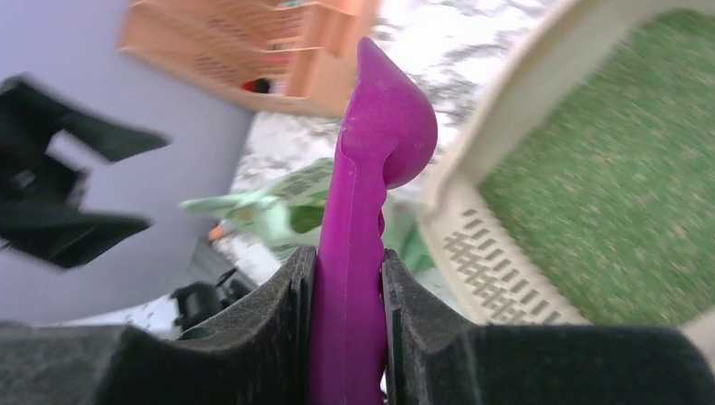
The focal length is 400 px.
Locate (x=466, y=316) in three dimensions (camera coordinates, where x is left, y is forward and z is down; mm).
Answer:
(-121, 437, 126)

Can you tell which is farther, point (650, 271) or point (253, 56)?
point (253, 56)

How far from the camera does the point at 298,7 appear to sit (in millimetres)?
752

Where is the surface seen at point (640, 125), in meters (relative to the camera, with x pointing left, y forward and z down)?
(-0.269, 0.367, -0.073)

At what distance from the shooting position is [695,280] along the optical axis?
322 mm

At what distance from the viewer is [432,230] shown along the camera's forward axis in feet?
1.33

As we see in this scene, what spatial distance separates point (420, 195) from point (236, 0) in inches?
23.63

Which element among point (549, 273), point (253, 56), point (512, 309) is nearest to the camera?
point (512, 309)

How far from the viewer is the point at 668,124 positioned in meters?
0.35

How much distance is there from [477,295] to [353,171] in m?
0.26

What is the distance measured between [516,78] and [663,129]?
0.467 ft

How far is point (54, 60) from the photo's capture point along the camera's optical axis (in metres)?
0.66

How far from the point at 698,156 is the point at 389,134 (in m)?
0.32

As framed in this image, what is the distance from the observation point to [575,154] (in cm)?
39.5

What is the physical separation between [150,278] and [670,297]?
0.91 meters

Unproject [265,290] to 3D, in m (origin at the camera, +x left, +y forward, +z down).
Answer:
(0.023, 0.100, 0.022)

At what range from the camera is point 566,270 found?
0.39 m

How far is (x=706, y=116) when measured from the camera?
33.5cm

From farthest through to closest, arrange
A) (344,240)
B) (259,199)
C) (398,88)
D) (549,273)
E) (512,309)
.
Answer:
(549,273)
(259,199)
(512,309)
(398,88)
(344,240)

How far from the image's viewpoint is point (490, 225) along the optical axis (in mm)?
379

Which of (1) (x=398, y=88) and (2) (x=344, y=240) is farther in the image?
(1) (x=398, y=88)

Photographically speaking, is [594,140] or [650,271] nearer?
[650,271]

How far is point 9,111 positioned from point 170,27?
48.3 cm
